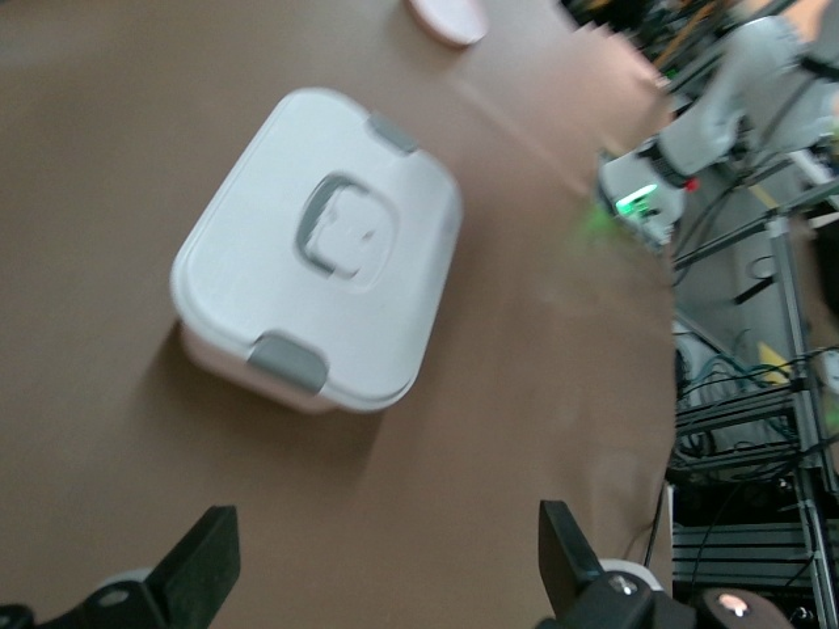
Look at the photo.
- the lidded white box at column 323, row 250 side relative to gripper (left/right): left
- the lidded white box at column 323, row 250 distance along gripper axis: 0.33 metres
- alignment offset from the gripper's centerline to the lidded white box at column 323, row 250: left by 0.09 metres / up by 0.10 metres
